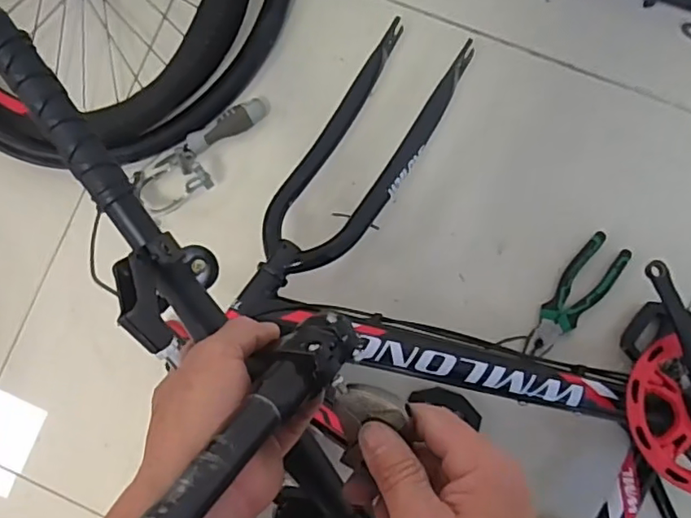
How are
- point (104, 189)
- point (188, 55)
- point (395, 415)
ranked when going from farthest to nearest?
point (188, 55), point (104, 189), point (395, 415)

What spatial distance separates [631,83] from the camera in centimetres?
79.5

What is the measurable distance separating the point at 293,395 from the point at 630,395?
1.475 ft

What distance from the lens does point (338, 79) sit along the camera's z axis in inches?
32.23

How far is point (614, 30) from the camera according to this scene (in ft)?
2.593

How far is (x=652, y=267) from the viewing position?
61.6 centimetres

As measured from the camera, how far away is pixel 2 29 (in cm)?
32.7

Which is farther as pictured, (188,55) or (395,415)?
(188,55)

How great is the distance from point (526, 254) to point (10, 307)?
699mm

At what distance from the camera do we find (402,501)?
0.891ft

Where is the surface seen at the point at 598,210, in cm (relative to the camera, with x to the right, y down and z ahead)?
(31.7, -5.7, 76.3)

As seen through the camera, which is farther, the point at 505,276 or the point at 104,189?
the point at 505,276

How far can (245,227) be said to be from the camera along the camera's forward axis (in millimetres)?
784

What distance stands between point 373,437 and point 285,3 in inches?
25.69

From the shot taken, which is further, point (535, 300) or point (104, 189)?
point (535, 300)

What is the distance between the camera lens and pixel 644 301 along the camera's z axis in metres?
0.743

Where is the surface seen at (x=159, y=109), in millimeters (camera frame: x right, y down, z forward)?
(-244, -191, 744)

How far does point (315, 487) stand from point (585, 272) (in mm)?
498

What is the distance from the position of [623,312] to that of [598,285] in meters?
0.052

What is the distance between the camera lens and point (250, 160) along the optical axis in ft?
2.574

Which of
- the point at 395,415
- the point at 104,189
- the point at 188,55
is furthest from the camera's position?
the point at 188,55

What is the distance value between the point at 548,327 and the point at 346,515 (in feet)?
1.435

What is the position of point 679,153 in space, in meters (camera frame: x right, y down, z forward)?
(0.419, -0.129, 0.781)
